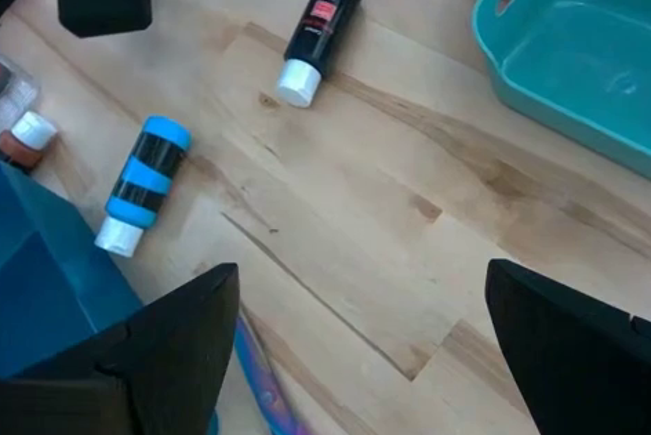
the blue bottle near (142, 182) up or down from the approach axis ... down
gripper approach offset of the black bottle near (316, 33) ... 22.7 cm
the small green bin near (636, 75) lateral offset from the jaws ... 16.2 cm right
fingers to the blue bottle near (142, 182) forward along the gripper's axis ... 19.9 cm
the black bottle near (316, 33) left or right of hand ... left
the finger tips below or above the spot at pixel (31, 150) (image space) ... below
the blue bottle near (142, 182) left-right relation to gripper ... left
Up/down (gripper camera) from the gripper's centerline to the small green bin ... up
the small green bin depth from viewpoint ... 25.1 cm
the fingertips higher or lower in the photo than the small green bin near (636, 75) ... lower
